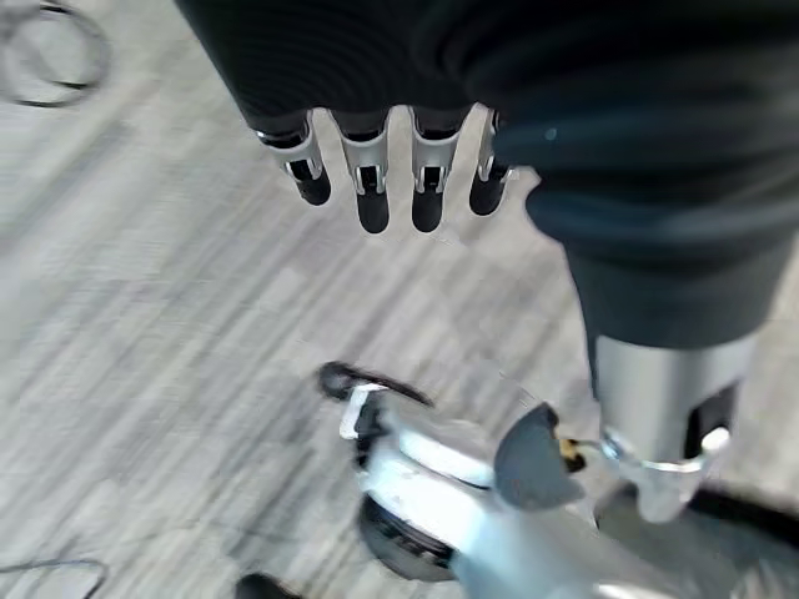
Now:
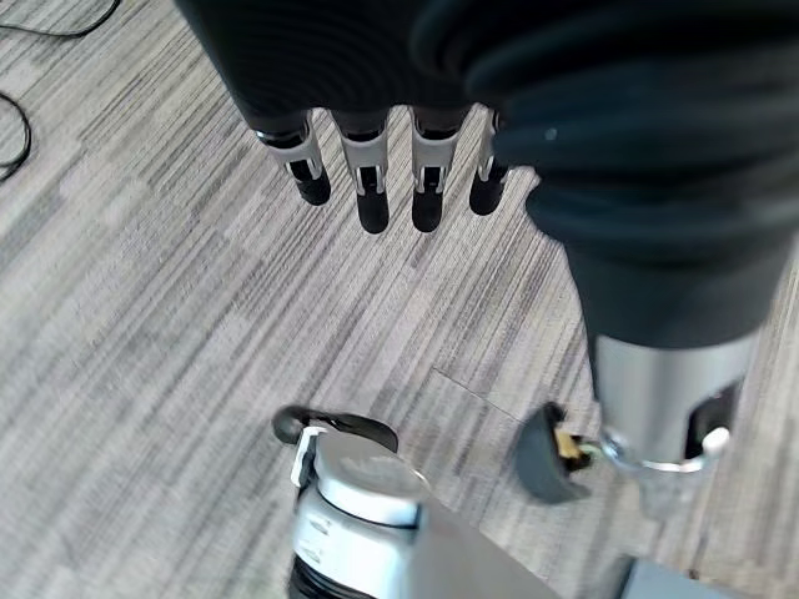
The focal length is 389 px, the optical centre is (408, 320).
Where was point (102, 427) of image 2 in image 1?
[157, 356]
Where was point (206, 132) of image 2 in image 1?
hidden
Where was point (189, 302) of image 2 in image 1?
[249, 248]
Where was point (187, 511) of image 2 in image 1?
[229, 445]
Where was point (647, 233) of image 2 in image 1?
on the gripper
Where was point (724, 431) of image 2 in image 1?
on the gripper
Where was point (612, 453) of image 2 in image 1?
on the gripper
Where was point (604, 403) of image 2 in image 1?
on the gripper
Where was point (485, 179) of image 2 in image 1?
on the gripper
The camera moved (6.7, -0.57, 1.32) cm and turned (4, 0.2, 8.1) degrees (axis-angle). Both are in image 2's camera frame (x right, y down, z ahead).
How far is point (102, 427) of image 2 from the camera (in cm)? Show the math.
Same point in image 1: (157, 356)
Lens distortion: small
Corrected for the turn = (157, 356) rotated by (-4, -0.2, -8.1) degrees = (162, 419)
Disparity in x = 162 - 102 = 60 px
Pixels from centre = 162 - 408 = -246 px
Depth = (focal length * move right - pixels from centre * move ahead) / disparity = (389 * 6.7 - (-246) * 1.32) / 60 = (2606.3 - (-324.72)) / 60 = 2931.02 / 60 = 48.9 cm
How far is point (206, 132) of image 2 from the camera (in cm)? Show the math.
Same point in image 1: hidden, so can't triangulate
Depth ≈ 56.5 cm
